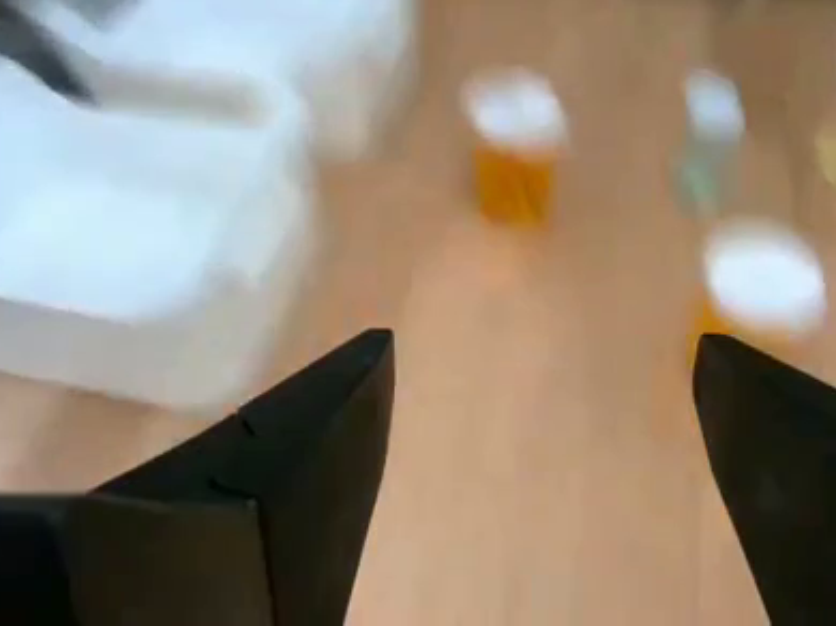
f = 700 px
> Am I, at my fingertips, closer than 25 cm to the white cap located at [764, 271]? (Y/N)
Y
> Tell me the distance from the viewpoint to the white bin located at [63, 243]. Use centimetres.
36.3 cm
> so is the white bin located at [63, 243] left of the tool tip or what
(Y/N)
Y
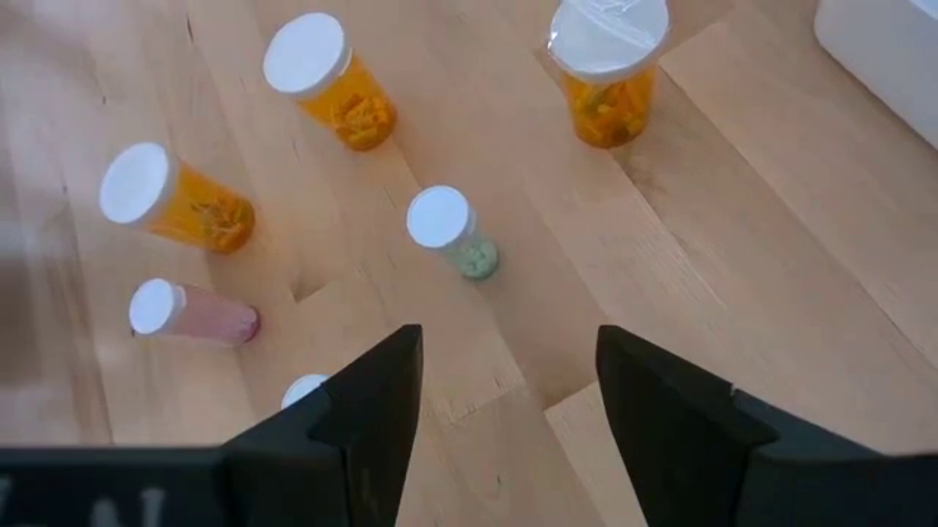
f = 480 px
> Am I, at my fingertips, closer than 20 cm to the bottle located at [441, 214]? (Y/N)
Y
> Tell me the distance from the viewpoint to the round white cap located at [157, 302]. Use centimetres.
21.8 cm
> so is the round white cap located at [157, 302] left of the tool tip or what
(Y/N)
Y
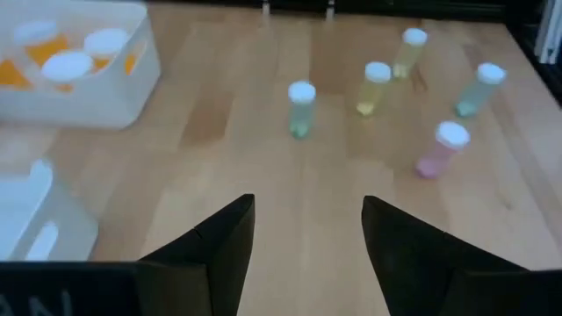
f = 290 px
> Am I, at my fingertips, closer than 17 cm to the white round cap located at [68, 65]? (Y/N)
N
